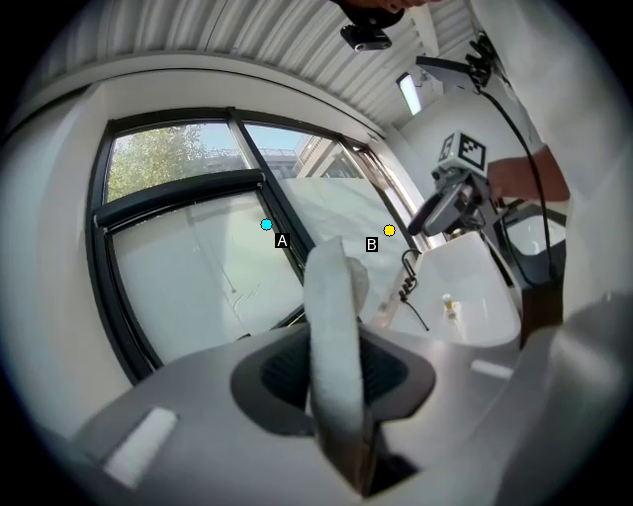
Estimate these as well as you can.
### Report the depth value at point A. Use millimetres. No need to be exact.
796mm

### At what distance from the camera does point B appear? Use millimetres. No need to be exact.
1683mm

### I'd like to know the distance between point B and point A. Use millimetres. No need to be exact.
1431mm

